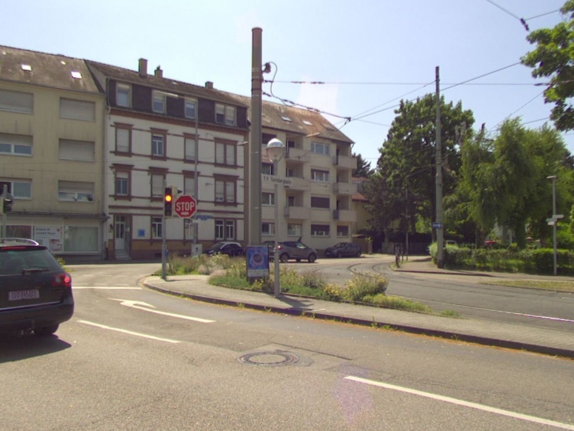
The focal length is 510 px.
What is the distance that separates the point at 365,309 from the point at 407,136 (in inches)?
1438

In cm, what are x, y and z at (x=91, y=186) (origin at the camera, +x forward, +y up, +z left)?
(3774, 207, 1464)

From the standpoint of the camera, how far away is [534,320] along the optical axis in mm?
10389

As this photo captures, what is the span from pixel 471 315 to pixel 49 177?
33.0 metres

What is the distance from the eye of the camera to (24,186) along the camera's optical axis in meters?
39.5

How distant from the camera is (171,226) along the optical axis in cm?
4150

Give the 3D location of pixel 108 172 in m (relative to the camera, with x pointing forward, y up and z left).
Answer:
(38.39, 3.17, 13.51)

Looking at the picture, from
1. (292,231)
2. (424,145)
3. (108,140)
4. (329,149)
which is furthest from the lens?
(329,149)

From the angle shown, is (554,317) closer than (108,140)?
Yes

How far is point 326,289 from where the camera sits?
1239 centimetres

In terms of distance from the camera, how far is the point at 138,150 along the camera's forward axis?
40069 millimetres

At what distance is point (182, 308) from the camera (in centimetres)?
1138

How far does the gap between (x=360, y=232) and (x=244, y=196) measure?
2385 cm

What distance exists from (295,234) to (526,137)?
25.6 meters

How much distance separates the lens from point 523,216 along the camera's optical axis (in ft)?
115

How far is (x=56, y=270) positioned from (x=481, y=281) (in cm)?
1937

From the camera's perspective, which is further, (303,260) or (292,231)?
(292,231)

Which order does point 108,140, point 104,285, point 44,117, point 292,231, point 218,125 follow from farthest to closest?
point 292,231
point 218,125
point 108,140
point 44,117
point 104,285

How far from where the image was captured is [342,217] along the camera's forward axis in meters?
53.1

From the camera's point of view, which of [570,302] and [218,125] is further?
[218,125]

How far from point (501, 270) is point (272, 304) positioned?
19.3m

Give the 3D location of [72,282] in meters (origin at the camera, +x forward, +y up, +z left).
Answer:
(7.49, -0.97, 3.20)

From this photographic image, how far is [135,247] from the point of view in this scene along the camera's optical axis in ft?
129
